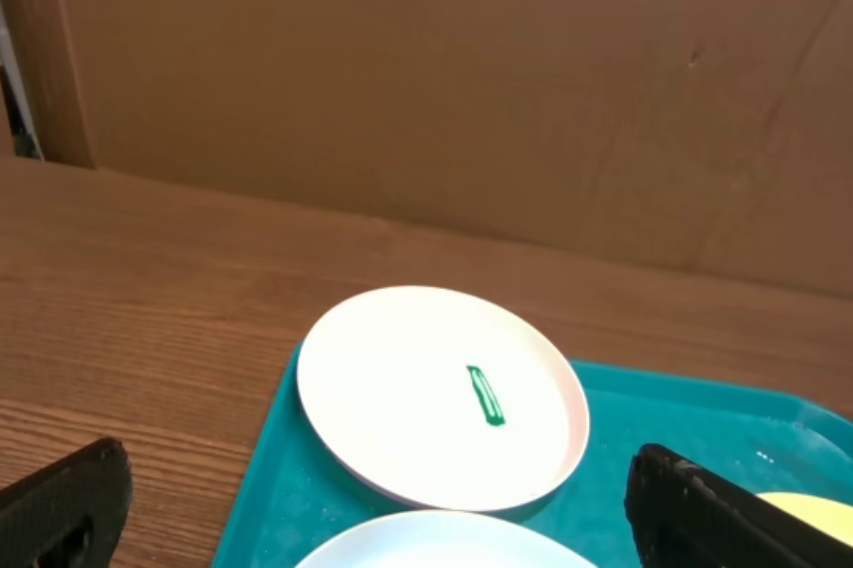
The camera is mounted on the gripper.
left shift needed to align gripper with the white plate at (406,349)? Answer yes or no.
No.
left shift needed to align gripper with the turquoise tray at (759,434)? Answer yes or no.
No.
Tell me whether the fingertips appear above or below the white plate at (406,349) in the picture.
The fingertips appear below the white plate at (406,349) in the picture.
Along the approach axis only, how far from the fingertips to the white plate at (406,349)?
Something like 25.0 cm.
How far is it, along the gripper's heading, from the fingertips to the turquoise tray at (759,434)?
Something like 20.8 cm.
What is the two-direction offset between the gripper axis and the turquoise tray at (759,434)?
It's 27.0 cm to the right and 18.2 cm down.
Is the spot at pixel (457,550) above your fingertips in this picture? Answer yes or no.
No.
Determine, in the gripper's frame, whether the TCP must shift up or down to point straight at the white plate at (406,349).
In the gripper frame, the vertical direction toward the white plate at (406,349) is down.
